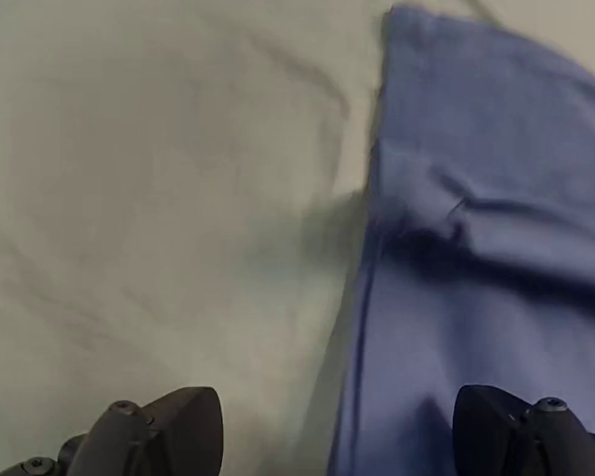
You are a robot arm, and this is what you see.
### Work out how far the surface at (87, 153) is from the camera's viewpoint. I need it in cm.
Around 16.2 cm

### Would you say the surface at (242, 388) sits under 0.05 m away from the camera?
No

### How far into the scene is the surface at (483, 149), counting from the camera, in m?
Around 0.151 m

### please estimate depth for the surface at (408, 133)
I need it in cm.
Around 15.8 cm

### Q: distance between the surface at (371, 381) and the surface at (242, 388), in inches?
Around 1.8 in

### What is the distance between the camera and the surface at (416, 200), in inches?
Around 5.4 in

